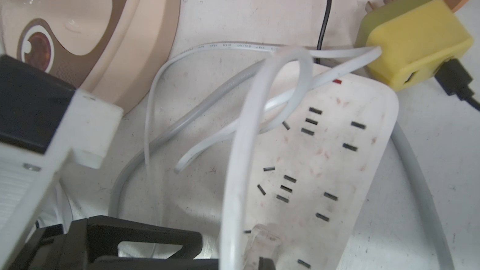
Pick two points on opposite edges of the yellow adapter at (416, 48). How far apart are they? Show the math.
Actual size: about 4.8 cm
Edge pixels: (393, 0), (431, 77)
Size in pixels = sqrt((431 - 393)^2 + (77 - 0)^2) = 86 px
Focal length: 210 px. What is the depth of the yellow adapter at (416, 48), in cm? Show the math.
Depth = focal length * actual size / size in pixels = 210 * 4.8 / 86 = 11.7 cm
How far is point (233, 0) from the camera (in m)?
0.175
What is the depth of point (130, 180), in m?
0.189
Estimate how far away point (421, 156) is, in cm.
14.1
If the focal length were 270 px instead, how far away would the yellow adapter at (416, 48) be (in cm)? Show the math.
Depth = focal length * actual size / size in pixels = 270 * 4.8 / 86 = 15.1 cm
